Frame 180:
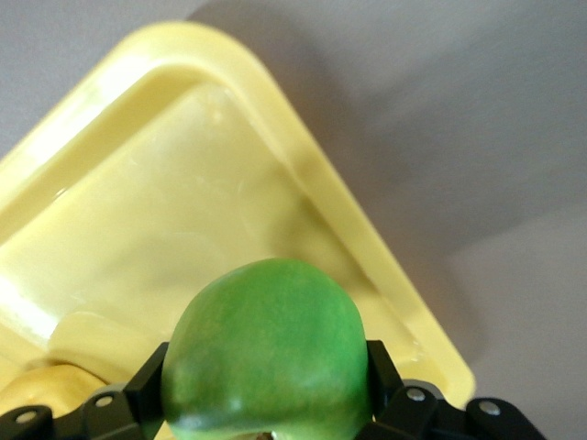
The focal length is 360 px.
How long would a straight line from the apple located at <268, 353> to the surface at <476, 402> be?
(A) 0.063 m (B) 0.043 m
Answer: A
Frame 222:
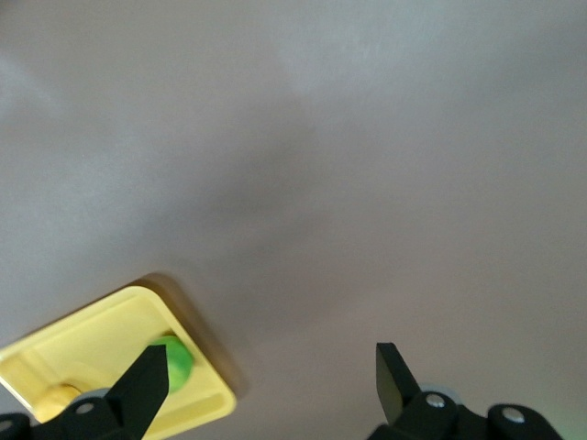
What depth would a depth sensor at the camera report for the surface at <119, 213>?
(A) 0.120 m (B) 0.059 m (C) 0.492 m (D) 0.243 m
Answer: C
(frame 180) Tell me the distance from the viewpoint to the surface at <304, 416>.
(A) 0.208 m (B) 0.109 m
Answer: B
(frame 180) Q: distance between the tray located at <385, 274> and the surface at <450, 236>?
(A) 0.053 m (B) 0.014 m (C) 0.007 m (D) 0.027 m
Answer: A
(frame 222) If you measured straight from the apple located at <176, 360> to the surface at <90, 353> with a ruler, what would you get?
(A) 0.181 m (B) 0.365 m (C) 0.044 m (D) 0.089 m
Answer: A
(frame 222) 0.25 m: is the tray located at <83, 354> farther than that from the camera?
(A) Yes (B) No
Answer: A
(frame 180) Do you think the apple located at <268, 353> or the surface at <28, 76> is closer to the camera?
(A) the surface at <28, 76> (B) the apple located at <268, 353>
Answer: B
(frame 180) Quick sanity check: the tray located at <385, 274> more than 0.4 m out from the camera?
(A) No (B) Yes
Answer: A
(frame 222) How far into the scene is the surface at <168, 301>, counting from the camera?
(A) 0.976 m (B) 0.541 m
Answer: B
